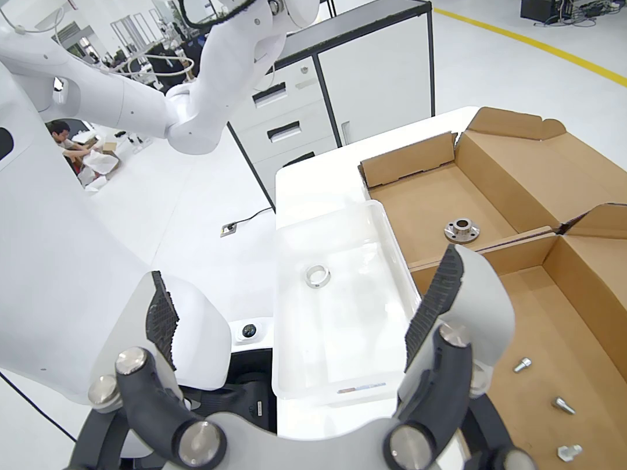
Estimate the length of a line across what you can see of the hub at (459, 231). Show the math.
Real span: about 5.8 cm
Endpoints: (445, 236), (477, 226)
Span in pixels = sqrt((477 - 445)^2 + (236 - 226)^2) = 34 px
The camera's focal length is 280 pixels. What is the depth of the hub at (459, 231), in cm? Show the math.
Distance = focal length * real span / span in pixels = 280 * 5.8 / 34 = 47.8 cm
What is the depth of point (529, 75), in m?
2.061
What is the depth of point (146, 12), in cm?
430.3
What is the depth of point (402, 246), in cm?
51.7
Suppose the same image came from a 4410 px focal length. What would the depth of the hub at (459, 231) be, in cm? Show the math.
Distance = focal length * real span / span in pixels = 4410 * 5.8 / 34 = 752.3 cm
